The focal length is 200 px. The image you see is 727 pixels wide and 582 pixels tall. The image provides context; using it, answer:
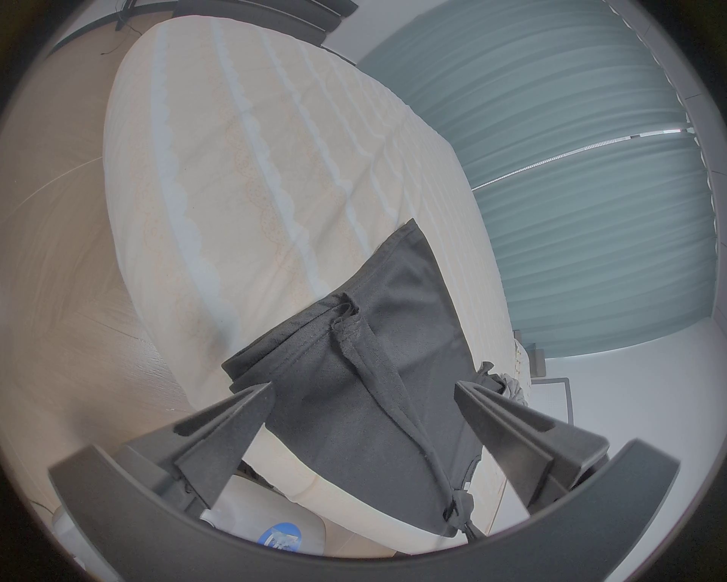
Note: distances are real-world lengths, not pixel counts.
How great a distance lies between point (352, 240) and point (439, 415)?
0.895 ft

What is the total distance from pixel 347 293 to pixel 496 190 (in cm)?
161.9

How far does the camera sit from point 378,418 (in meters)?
0.161

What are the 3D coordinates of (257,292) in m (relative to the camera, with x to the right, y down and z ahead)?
(-0.070, 0.001, 0.122)

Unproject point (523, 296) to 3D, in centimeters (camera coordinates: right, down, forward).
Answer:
(138.1, 4.2, 138.5)

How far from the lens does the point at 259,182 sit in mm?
132

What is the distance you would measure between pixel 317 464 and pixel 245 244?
168mm

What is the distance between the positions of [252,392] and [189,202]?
123 mm

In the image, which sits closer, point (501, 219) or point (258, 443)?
point (258, 443)

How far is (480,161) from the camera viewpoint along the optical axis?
3.804 feet

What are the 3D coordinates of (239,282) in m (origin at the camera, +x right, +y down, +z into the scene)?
(-0.079, -0.006, 0.114)

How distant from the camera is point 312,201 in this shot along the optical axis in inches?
6.55

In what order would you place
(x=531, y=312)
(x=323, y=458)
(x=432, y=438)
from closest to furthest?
(x=323, y=458) → (x=432, y=438) → (x=531, y=312)

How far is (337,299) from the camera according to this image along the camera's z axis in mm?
157

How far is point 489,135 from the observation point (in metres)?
1.029

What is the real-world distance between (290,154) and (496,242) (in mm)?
1665

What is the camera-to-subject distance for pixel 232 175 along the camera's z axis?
0.381 feet

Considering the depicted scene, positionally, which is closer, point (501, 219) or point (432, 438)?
point (432, 438)

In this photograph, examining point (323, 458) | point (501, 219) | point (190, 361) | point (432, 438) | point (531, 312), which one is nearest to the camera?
point (190, 361)

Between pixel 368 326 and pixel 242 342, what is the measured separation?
10.0 centimetres

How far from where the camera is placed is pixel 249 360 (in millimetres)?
102

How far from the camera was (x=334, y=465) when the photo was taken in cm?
12.3

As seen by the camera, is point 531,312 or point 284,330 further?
point 531,312
